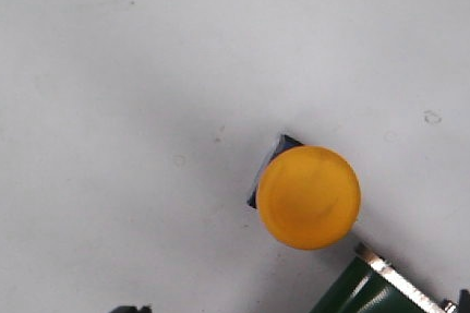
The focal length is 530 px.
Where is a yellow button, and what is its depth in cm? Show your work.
Pixel: (308, 196)
Opposite edges: (255, 178), (358, 215)
Apparent size = sqrt((358 - 255)^2 + (215 - 178)^2) = 109 px
True size: about 4.0 cm
Distance = focal length * true size / apparent size = 530 * 4.0 / 109 = 19.4 cm
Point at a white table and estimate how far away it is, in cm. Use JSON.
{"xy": [85, 109], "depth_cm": 24.7}
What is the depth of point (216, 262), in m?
0.266
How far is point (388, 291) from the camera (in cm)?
20.7
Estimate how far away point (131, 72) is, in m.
0.247
